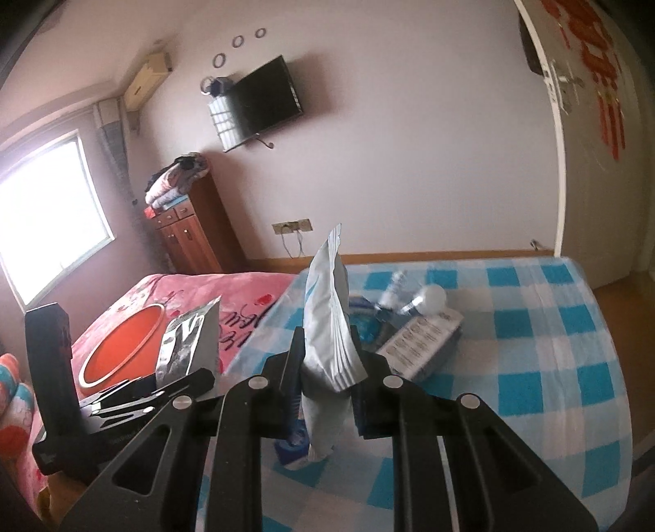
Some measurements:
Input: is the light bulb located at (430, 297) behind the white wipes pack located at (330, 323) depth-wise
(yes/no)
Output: yes
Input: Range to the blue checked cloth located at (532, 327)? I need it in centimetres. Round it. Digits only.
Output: 25
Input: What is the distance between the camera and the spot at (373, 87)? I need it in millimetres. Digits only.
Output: 1052
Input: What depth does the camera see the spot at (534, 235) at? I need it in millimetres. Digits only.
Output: 1092
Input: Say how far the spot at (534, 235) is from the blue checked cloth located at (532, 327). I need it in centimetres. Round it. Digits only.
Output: 126
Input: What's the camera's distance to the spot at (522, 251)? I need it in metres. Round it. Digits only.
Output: 1.17
